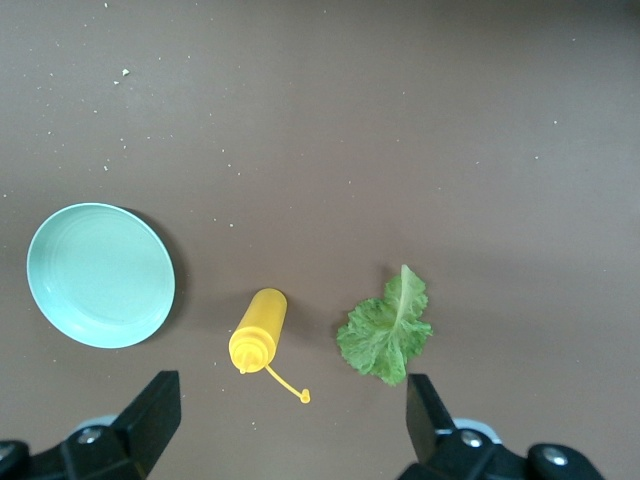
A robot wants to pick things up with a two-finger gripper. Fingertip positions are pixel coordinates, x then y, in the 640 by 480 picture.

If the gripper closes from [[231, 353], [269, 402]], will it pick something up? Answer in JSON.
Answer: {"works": false, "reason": "slips"}

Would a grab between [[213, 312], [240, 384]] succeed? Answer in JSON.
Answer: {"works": false, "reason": "slips"}

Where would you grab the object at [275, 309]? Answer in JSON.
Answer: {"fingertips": [[224, 346], [284, 339]]}

